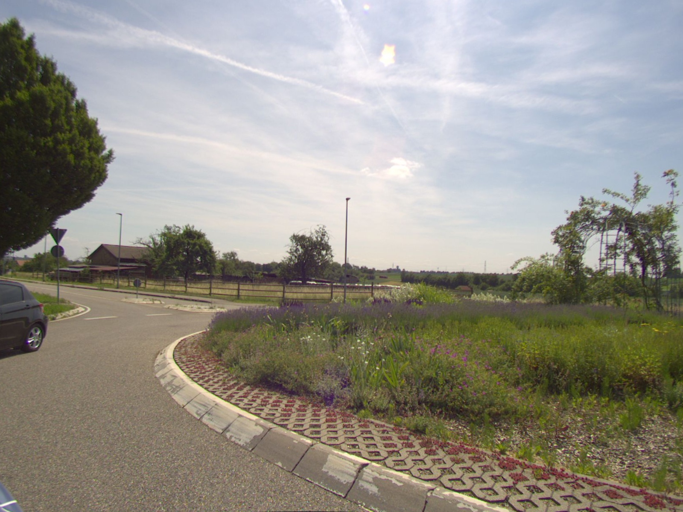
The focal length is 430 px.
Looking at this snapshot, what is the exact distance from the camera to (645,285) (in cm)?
1203

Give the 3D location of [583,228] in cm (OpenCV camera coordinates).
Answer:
(625, -70, 1155)

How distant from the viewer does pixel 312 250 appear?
5200 centimetres

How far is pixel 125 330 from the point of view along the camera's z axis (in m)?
12.9

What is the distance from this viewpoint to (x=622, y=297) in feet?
34.0

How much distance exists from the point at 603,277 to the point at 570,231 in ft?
5.04

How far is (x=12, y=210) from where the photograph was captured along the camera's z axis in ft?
49.2

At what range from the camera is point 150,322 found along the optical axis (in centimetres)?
1594

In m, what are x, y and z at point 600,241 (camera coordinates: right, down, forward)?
(7.27, -0.39, 12.61)

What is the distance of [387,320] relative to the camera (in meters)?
7.07

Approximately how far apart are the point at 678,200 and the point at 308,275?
44652 millimetres

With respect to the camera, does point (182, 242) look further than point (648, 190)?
Yes

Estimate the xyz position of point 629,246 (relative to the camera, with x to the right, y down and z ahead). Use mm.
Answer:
(8073, -263, 12634)

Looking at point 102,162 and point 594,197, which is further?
point 102,162

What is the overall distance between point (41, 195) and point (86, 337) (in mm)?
7886

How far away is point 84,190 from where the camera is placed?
1705 centimetres

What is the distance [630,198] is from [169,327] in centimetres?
1431

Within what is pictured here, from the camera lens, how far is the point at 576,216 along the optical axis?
1180 cm

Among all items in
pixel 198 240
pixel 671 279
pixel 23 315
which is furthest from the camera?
pixel 198 240

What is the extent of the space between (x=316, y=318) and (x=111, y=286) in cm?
4907

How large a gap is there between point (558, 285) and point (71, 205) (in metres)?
18.2

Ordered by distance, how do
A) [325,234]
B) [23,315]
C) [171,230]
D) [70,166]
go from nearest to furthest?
1. [23,315]
2. [70,166]
3. [325,234]
4. [171,230]
